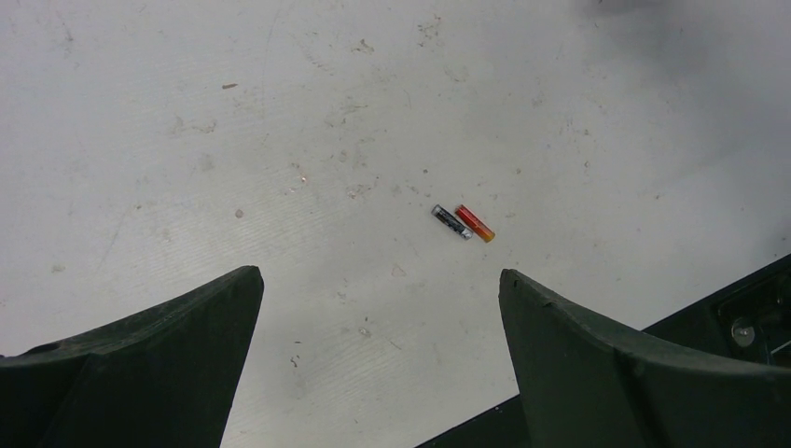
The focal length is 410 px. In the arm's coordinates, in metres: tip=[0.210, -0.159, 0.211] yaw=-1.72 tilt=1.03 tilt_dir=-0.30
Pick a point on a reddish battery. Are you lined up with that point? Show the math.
Reddish battery: at (465, 215)
Going straight down, the gripper lands at: (333, 278)
Offset right in the image ≈ 0.117 m
Offset up in the image ≈ 0.058 m
Image right, in the arm's axes = (cos(yaw), sin(yaw)) = (cos(-1.72), sin(-1.72)) = (-0.149, -0.989)
Image up, in the arm's axes = (-sin(yaw), cos(yaw)) = (0.989, -0.149)
Move = offset right · image right + offset up · image up = 0.117 · (-0.149, -0.989) + 0.058 · (0.989, -0.149) = (0.040, -0.124) m
Goal = tip + move = (0.210, -0.159) + (0.040, -0.124) = (0.250, -0.283) m
Distance to move = √(0.040² + (-0.124)²) = 0.130 m
Lined up (within 0.02 m)? 0.130 ≥ 0.02, so no
